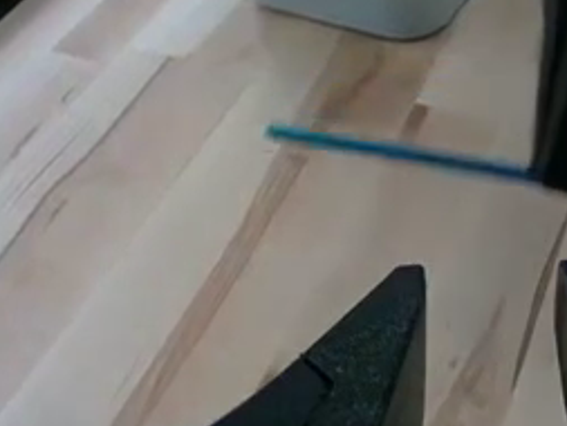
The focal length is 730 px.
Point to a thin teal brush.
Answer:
(373, 151)

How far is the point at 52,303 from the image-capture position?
0.324 m

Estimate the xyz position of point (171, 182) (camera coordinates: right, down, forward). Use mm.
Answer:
(-50, -14, 351)

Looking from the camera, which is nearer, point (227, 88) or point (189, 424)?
point (189, 424)

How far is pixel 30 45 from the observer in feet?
1.470

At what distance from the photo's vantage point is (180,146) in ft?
1.198

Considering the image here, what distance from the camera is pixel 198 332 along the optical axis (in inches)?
11.66

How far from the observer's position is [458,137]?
12.76 inches

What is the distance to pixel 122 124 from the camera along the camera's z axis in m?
0.386

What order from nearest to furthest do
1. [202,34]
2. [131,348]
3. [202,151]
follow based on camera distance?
1. [131,348]
2. [202,151]
3. [202,34]

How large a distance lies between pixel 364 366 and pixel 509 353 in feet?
0.656

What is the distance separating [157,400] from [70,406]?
0.034 metres

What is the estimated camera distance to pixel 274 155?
34.5 centimetres

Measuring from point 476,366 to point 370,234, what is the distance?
0.242 feet

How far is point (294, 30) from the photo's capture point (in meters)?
0.403

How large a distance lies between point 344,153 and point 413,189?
0.132 ft

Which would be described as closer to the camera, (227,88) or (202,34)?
(227,88)

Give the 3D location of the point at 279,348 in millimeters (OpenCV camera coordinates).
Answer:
(0, 51, 282)
